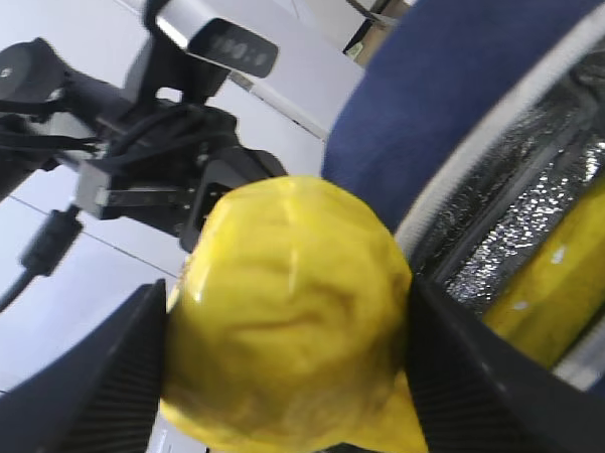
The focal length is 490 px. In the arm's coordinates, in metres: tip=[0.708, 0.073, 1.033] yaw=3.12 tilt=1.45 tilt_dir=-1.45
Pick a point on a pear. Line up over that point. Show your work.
Pear: at (289, 387)
Going straight down, the gripper lands at: (286, 310)
Error right in the picture ≈ 0.002 m
Error up in the picture ≈ -0.023 m
Picture right, in the arm's axes = (cos(yaw), sin(yaw)) = (cos(3.12), sin(3.12)) = (-1.000, 0.022)
Picture up, in the arm's axes = (-sin(yaw), cos(yaw)) = (-0.022, -1.000)
Move = error right × picture right + error up × picture up = 0.002 × (-1.000, 0.022) + (-0.023) × (-0.022, -1.000) = (-0.001, 0.023) m
Goal = tip + move = (0.708, 0.073) + (-0.001, 0.023) = (0.707, 0.096) m
Length of the move = √((-0.001)² + 0.023²) = 0.023 m
Lined up already (within 0.02 m)? 0.023 ≥ 0.02, so no
